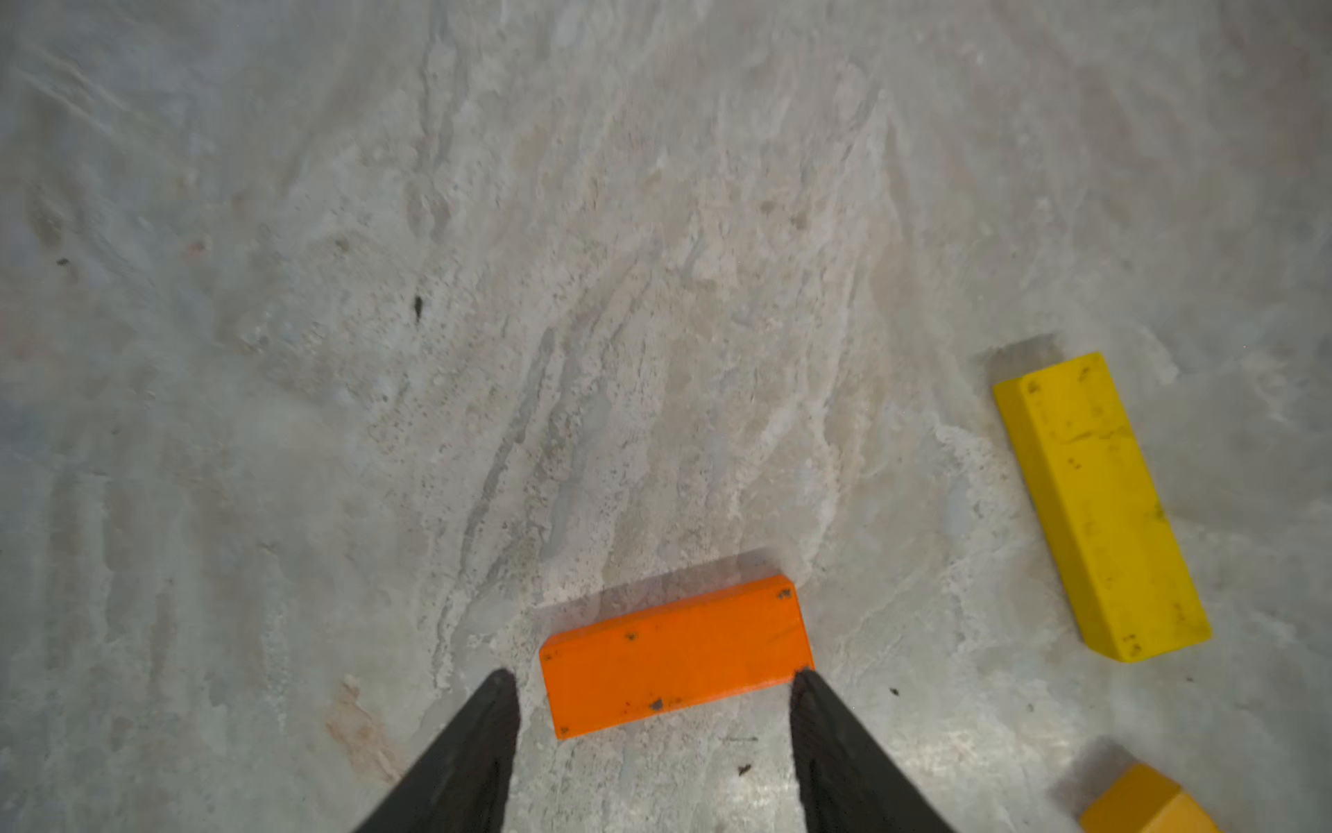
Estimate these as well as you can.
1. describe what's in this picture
Two dark gripper fingers reach in from the bottom around an orange rectangular block on a mottled grey surface, with a long yellow block to the right and part of another yellow-orange block at the bottom right corner.
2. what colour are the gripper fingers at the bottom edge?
The gripper fingers are black.
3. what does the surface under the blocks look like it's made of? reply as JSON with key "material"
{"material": "stone or concrete"}
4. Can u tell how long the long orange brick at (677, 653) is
3.5 inches.
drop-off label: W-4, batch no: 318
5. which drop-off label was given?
The drop-off label is W-4.
